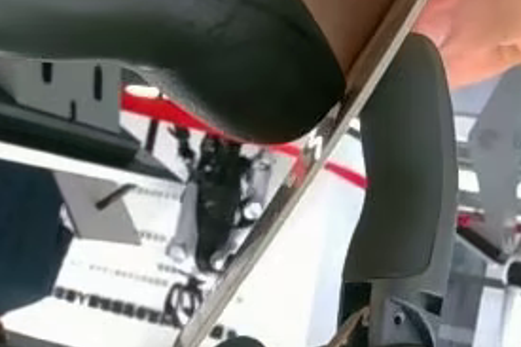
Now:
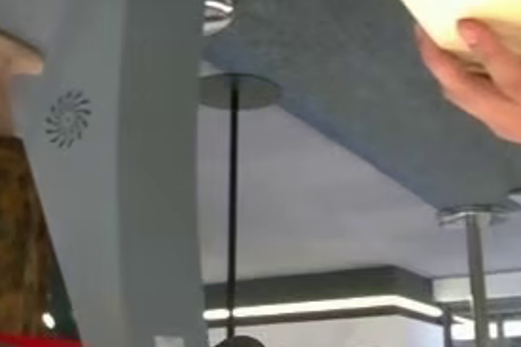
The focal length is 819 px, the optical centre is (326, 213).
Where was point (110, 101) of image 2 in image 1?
out of view
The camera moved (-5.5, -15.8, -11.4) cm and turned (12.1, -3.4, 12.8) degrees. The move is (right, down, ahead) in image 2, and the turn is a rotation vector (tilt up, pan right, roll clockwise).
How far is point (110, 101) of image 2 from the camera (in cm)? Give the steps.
Same point in image 1: out of view, so can't triangulate
Depth by eye: about 124.4 cm
